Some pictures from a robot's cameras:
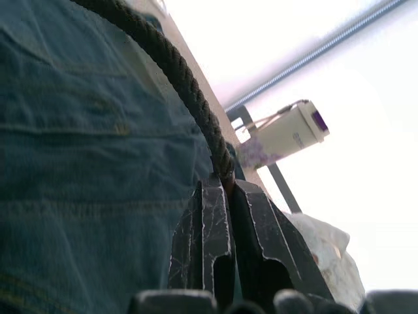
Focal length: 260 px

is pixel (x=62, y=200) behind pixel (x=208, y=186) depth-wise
yes
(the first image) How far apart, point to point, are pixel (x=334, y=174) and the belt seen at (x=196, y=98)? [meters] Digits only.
0.726
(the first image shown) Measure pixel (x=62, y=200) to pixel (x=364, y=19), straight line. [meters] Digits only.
0.846
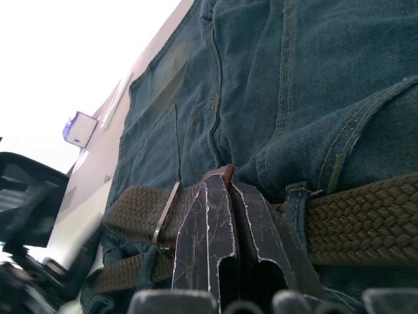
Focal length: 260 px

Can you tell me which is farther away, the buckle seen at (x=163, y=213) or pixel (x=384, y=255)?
buckle seen at (x=163, y=213)
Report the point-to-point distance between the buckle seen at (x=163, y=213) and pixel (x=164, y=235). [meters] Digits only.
0.012
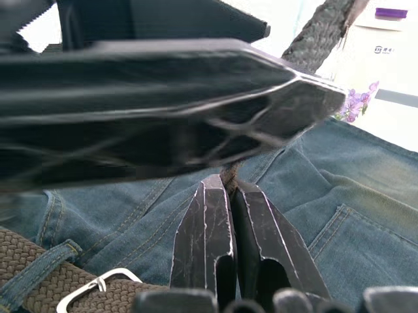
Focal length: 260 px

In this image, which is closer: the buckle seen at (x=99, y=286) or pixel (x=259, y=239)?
pixel (x=259, y=239)
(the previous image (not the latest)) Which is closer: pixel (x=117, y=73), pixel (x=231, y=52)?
pixel (x=231, y=52)
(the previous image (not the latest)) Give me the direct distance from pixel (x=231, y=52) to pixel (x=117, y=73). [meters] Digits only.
0.768
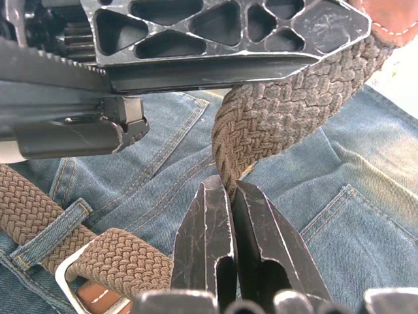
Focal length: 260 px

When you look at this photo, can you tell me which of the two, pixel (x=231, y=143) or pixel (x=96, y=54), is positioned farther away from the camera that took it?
pixel (x=231, y=143)
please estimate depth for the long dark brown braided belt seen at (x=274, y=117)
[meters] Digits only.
0.088
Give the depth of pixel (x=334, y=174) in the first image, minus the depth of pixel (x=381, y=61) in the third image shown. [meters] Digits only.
0.345
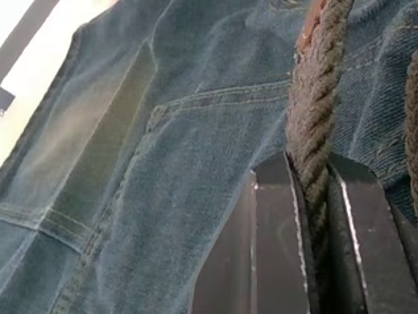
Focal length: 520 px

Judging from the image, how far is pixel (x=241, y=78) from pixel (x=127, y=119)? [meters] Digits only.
0.098
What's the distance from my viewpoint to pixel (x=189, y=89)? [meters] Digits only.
0.280
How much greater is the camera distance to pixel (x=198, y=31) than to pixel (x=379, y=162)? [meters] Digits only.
0.158
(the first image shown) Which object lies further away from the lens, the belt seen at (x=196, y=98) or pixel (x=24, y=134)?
pixel (x=24, y=134)
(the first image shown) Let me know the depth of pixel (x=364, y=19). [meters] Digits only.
0.696
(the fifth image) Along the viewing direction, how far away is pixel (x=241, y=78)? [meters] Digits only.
0.245
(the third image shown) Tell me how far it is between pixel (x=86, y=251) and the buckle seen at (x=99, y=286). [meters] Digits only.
0.039
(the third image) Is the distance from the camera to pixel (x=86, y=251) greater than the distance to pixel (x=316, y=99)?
yes
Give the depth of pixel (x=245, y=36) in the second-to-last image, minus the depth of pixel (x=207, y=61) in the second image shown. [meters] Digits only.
-0.218
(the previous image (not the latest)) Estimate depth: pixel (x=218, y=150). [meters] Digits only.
0.088
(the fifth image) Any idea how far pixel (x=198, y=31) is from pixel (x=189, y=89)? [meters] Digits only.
0.043
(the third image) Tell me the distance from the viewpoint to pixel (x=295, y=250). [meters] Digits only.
0.061
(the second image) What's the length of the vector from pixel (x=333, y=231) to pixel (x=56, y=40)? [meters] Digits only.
1.017
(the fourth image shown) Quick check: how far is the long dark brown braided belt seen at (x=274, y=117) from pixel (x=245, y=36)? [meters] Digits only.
0.030
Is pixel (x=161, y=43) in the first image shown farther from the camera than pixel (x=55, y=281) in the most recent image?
no
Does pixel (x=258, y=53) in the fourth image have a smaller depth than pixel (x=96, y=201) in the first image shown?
yes
